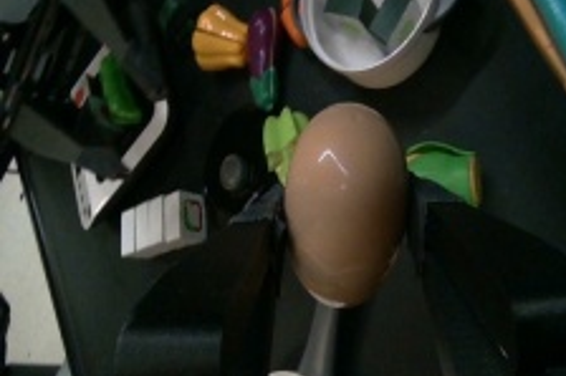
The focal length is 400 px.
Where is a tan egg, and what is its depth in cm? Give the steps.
Pixel: (367, 203)
Opposite edges: (286, 204), (405, 204)
Size in pixels = 405 - 286 = 119 px
True size ≈ 3.6 cm
Distance = focal length × true size / size in pixels = 400 × 3.6 / 119 = 12.1 cm
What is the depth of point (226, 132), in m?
0.44
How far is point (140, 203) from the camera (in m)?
0.49
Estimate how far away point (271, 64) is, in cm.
41.1
